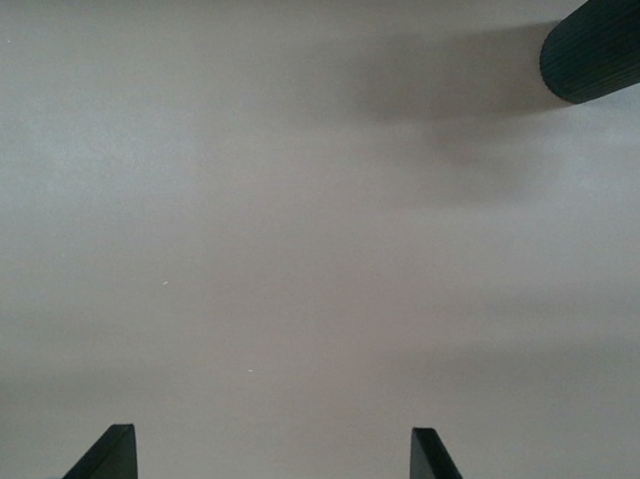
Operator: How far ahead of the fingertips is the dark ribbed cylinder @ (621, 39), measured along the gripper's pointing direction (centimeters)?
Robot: approx. 25.2cm
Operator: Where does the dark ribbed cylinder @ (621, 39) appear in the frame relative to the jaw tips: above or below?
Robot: above
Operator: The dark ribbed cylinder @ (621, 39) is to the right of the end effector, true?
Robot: yes
